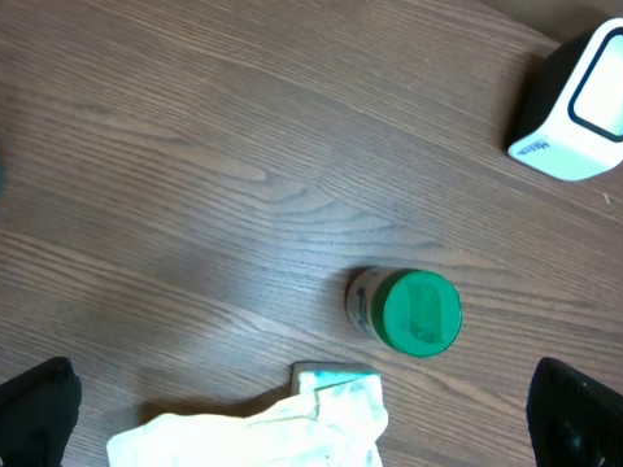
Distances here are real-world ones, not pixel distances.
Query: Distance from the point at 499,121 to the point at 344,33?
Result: 0.182 meters
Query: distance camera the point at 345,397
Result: 0.352 meters
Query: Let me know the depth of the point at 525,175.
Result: 0.448 meters
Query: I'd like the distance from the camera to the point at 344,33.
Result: 0.407 meters
